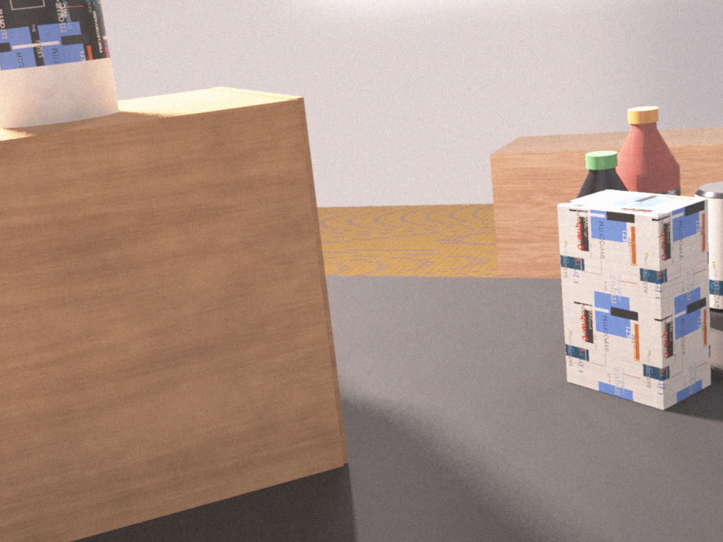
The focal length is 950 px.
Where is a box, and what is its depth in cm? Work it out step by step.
Location: (636, 295)
Edges: (632, 192), (635, 402)
Size in pixels = sqrt((635 - 632)^2 + (402 - 192)^2) = 210 px
Real size: about 17.1 cm
Depth = focal length * real size / size in pixels = 950 * 17.1 / 210 = 77.4 cm
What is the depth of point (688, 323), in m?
0.756
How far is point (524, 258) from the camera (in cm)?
342.9
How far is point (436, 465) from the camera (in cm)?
70.4
